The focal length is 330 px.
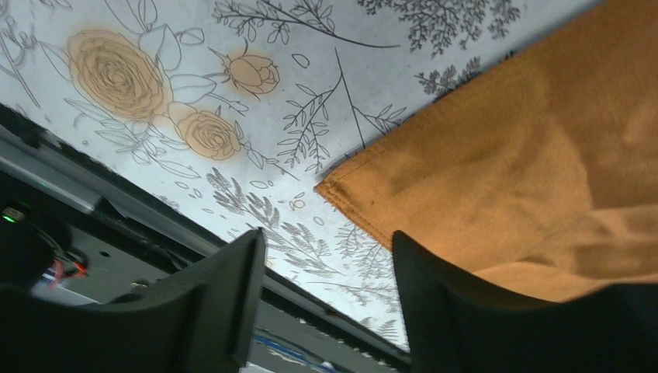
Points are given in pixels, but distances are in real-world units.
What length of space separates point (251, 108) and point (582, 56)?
0.123 m

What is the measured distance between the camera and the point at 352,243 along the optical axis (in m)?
0.199

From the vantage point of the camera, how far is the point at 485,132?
13.8cm

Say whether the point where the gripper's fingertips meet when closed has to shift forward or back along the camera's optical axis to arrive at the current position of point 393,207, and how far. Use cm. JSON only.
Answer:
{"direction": "forward", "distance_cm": 2.5}

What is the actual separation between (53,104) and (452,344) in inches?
7.11

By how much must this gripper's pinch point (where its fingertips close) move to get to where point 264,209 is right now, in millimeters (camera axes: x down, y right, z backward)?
(-8, -34, -35)

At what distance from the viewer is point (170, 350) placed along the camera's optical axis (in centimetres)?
6.2

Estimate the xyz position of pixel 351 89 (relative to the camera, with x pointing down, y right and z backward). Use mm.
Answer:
(-39, 8, -129)

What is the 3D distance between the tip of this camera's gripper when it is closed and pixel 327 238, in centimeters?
5.0

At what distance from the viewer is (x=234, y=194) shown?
17.7 cm

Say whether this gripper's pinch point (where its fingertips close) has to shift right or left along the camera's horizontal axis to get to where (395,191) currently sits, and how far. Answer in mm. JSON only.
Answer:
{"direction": "right", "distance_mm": 34}

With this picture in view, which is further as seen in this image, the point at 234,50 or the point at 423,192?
the point at 423,192

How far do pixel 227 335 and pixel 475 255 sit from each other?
0.155m

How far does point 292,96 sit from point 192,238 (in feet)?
0.415

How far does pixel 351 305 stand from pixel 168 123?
7.15 inches

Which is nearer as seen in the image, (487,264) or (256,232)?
(256,232)

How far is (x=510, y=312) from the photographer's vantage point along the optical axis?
0.157 ft

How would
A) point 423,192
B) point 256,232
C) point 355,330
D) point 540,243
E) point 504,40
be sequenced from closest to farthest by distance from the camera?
1. point 504,40
2. point 256,232
3. point 423,192
4. point 540,243
5. point 355,330

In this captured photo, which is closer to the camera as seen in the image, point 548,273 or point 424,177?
point 424,177

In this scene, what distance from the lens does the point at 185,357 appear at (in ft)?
0.224

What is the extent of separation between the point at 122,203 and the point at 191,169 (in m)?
0.061

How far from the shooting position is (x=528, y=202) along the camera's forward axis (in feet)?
0.539

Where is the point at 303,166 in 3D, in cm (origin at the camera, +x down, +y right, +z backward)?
(-1.1, -1.3, -16.0)

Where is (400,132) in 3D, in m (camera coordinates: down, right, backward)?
(-0.024, 0.030, -0.141)

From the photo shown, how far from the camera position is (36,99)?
0.144 m

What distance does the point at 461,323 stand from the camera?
0.216ft

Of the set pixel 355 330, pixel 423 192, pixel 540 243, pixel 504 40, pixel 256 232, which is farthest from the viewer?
pixel 355 330
